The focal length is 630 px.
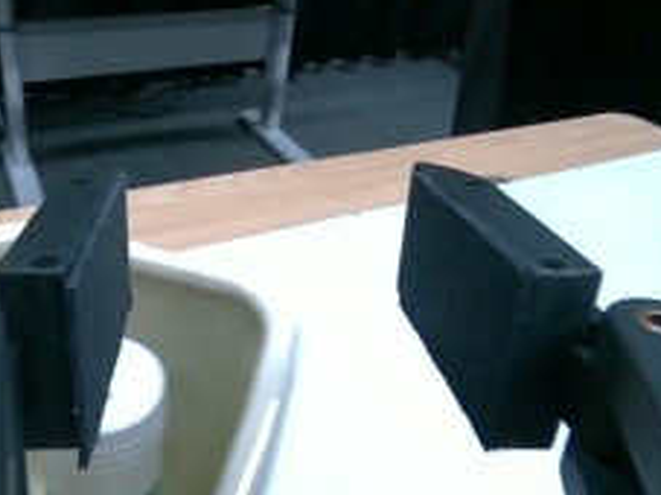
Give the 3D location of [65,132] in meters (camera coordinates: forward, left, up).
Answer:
(1.798, 0.794, 0.347)

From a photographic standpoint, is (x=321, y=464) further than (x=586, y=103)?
No

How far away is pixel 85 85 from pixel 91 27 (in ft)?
1.667

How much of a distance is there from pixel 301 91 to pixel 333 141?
0.410 meters

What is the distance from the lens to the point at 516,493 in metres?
0.249

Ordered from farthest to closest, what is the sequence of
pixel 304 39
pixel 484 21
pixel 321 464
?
pixel 304 39
pixel 484 21
pixel 321 464

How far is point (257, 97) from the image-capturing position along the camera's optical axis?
221.3cm

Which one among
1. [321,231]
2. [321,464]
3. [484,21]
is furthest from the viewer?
[484,21]

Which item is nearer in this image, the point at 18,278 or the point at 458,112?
the point at 18,278

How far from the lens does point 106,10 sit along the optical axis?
183.1cm

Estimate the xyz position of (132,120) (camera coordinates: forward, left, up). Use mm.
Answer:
(1922, 624, 401)

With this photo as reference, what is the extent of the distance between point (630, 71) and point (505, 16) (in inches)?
12.05

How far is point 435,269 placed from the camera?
0.352 ft

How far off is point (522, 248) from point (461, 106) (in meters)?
1.561

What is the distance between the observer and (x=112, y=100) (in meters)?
2.032

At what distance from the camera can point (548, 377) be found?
0.089 meters

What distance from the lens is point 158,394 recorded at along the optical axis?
0.121 meters

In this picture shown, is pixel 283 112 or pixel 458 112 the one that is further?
pixel 283 112

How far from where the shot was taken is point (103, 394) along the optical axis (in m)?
0.088

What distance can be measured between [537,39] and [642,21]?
219mm

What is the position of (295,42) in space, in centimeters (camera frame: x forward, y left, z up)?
(232.1, 13.3, 75.2)

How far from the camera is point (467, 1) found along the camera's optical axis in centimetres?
262.5

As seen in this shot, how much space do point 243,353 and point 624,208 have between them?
37.7cm
